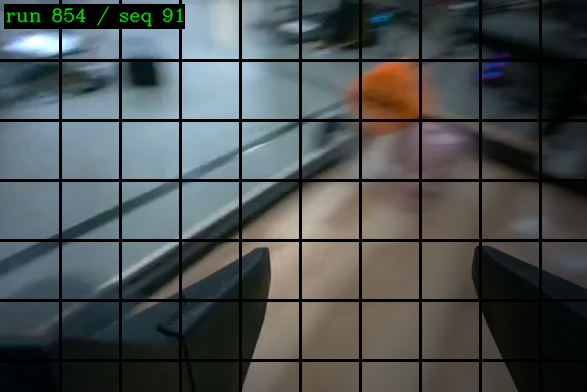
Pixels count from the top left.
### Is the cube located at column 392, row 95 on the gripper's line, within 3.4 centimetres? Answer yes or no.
no

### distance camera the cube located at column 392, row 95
It's roughly 44.2 centimetres from the lens.

